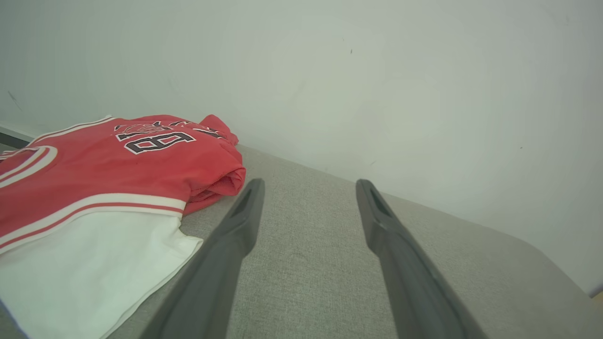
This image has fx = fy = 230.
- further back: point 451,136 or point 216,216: point 451,136
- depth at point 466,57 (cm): 54
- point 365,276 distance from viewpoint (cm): 27
